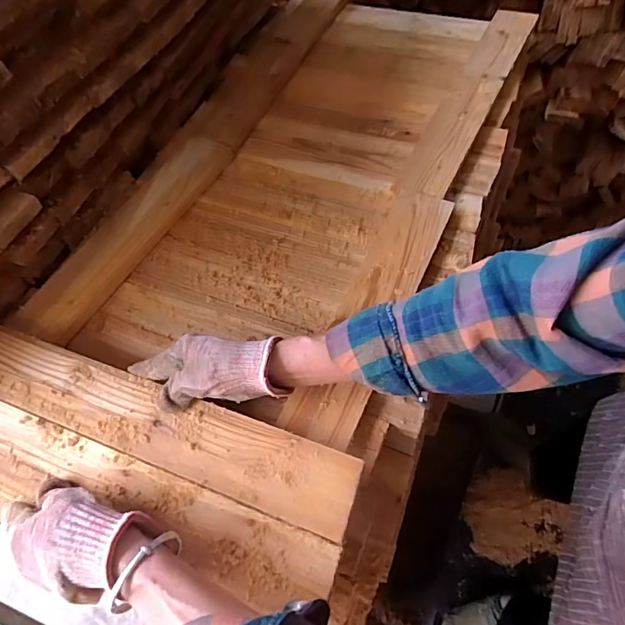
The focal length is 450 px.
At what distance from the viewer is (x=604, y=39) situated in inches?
40.16

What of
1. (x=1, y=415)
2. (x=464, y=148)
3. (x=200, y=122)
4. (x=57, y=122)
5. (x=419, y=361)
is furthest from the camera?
(x=200, y=122)

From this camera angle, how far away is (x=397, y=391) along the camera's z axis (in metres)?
0.38

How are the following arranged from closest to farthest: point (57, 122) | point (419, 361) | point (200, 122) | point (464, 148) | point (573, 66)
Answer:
point (419, 361)
point (57, 122)
point (464, 148)
point (200, 122)
point (573, 66)

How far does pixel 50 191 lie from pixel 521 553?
123.3cm

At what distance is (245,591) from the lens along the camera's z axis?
1.151 ft

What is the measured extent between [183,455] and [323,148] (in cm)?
51.6

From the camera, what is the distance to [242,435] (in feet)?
1.38

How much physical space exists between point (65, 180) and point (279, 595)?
560 mm

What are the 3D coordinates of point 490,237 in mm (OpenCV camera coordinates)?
(361, -152, 932)

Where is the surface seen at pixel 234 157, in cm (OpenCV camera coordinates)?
(-12.2, -24.0, 71.0)

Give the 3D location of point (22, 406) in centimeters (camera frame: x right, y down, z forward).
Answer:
(-29.3, 9.6, 44.6)

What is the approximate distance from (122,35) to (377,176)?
1.332 ft

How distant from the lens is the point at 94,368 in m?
0.47

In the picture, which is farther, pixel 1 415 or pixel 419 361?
pixel 1 415

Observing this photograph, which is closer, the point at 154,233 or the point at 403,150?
the point at 154,233

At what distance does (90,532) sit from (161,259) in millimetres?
369

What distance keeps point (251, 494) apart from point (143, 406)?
0.14 m

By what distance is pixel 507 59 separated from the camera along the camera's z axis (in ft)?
2.54

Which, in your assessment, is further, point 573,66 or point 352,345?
point 573,66

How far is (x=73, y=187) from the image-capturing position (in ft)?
1.99

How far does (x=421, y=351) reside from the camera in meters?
0.36

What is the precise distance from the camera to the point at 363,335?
1.242 ft
